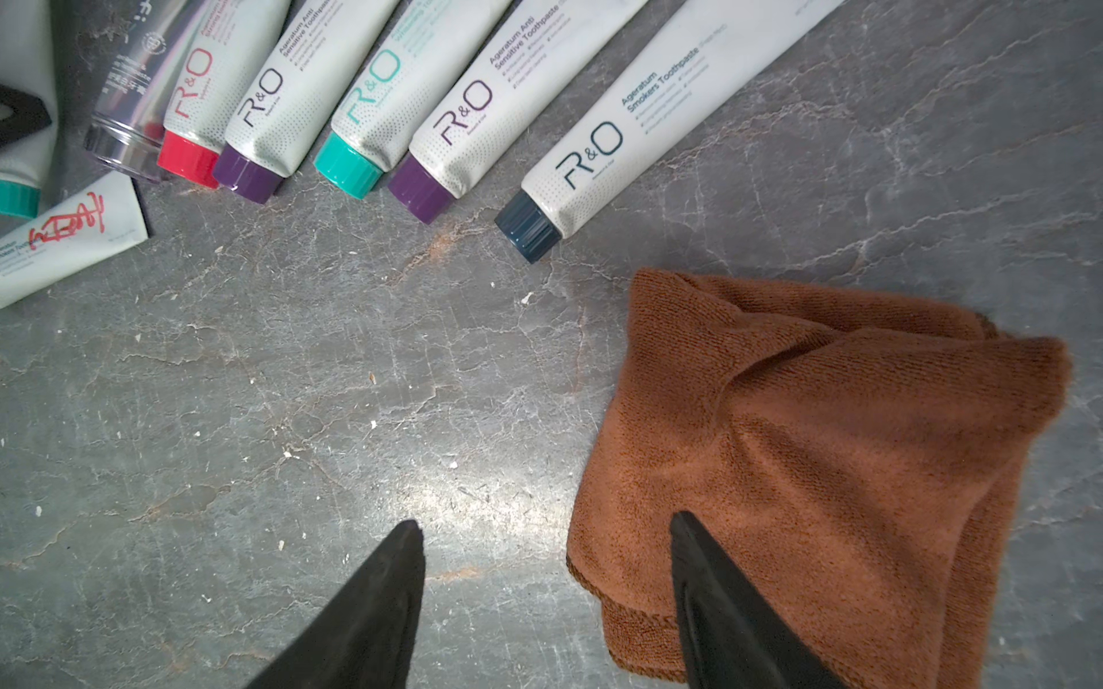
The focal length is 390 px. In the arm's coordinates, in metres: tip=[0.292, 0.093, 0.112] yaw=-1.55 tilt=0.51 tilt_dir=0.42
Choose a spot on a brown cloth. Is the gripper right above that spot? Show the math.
Brown cloth: at (836, 420)
Where the gripper would land: (589, 447)
Error right in the image ~ 0.096 m
Error up in the image ~ 0.021 m
Image right, in the arm's axes = (cos(yaw), sin(yaw)) = (cos(-1.55), sin(-1.55)) = (0.021, -1.000)
Image up, in the arm's axes = (-sin(yaw), cos(yaw)) = (1.000, 0.021)
Move = error right * image right + error up * image up = 0.096 * (0.021, -1.000) + 0.021 * (1.000, 0.021) = (0.023, -0.096) m
Goal = tip + move = (0.292, 0.093) + (0.023, -0.096) = (0.315, -0.003) m
Length of the move = sqrt(0.023**2 + (-0.096)**2) = 0.099 m
Lined up (within 0.02 m)? 0.099 >= 0.02, so no
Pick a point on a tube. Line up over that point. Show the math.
Tube: at (553, 34)
Where the gripper would land: (589, 447)
Error right in the image ~ -0.015 m
Error up in the image ~ 0.180 m
Image right, in the arm's axes = (cos(yaw), sin(yaw)) = (cos(-1.55), sin(-1.55)) = (0.021, -1.000)
Image up, in the arm's axes = (-sin(yaw), cos(yaw)) = (1.000, 0.021)
Move = error right * image right + error up * image up = -0.015 * (0.021, -1.000) + 0.180 * (1.000, 0.021) = (0.180, 0.019) m
Goal = tip + move = (0.292, 0.093) + (0.180, 0.019) = (0.472, 0.112) m
Length of the move = sqrt(0.180**2 + 0.019**2) = 0.181 m
Lined up already (within 0.02 m)? 0.181 >= 0.02, so no
